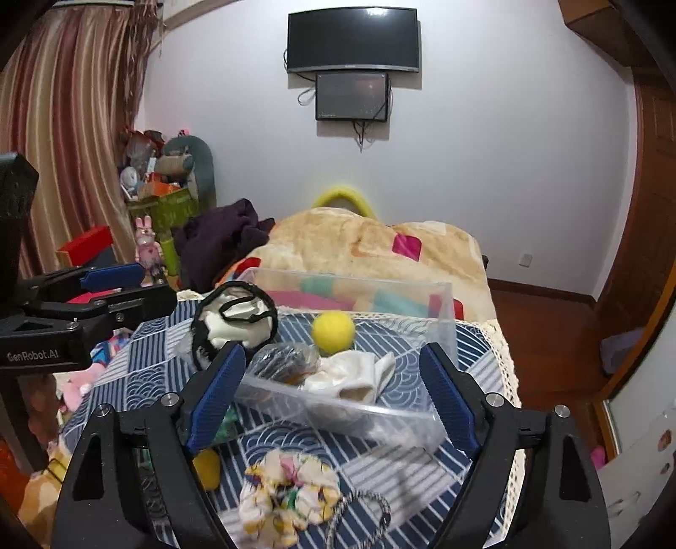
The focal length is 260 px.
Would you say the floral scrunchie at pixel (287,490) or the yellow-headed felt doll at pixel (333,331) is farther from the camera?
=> yellow-headed felt doll
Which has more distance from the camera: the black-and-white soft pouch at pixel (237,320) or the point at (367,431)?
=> black-and-white soft pouch at pixel (237,320)
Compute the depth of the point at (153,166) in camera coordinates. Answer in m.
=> 1.355
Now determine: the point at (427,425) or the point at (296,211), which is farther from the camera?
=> point at (296,211)
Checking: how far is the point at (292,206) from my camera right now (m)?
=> 1.609
